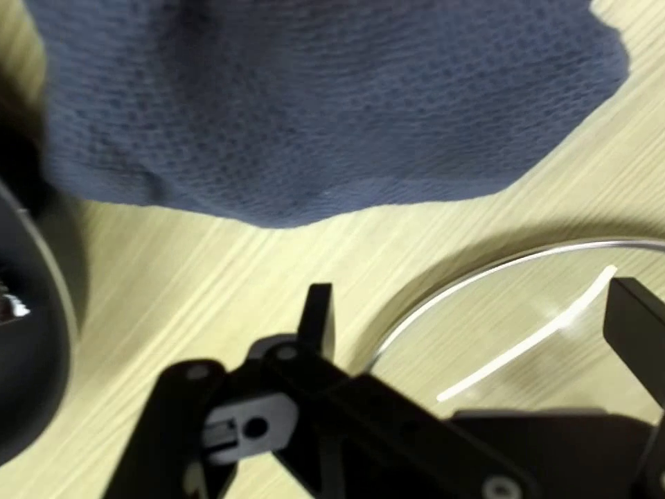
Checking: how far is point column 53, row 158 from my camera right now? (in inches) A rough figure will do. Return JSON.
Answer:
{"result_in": 8}
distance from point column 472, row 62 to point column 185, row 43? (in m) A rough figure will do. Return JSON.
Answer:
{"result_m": 0.10}
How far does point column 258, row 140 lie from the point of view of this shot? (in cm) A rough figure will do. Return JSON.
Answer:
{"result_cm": 19}
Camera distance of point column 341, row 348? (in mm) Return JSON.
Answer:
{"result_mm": 316}
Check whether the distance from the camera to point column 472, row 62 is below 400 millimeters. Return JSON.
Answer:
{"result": true}
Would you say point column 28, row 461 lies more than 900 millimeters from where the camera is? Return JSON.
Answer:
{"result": false}
